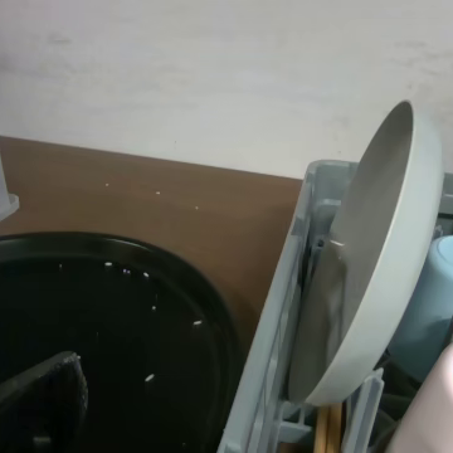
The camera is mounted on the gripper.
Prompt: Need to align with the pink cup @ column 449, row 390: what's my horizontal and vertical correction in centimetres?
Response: Right: 8 centimeters, then down: 7 centimeters.

